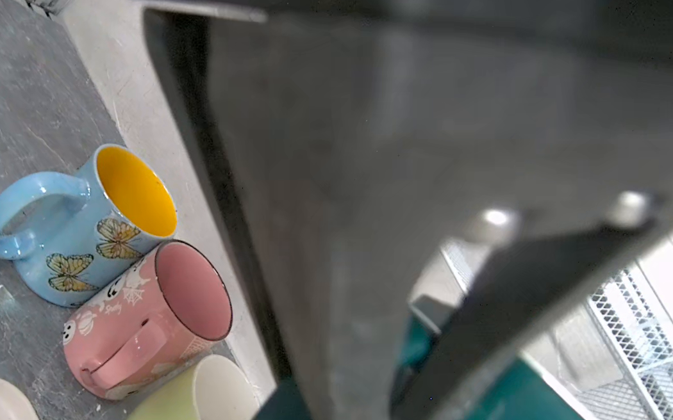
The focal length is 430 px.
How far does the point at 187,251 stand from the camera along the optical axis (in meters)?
0.352

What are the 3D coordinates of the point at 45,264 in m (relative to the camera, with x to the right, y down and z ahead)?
(-0.227, 0.039, 0.310)

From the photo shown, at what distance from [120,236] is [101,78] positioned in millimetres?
414

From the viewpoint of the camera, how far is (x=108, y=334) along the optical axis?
29.8cm

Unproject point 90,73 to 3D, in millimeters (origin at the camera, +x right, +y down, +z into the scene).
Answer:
(-361, -184, 626)

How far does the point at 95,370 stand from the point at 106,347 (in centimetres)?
2.1

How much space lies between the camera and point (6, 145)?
39.0 centimetres

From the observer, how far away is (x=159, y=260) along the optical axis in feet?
1.074

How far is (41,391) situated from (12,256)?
0.322ft

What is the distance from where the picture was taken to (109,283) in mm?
326

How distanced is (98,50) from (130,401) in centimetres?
49.1

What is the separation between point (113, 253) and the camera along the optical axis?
0.313 meters

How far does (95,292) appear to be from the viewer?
0.339 metres

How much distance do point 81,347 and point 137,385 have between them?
5.2 cm

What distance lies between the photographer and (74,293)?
328mm

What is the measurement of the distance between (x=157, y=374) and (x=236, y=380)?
0.065 metres

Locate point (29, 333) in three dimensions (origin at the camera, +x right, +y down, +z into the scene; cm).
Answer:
(-24.0, 8.9, 30.2)

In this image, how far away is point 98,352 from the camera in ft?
0.983

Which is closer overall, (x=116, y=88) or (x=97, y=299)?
(x=97, y=299)
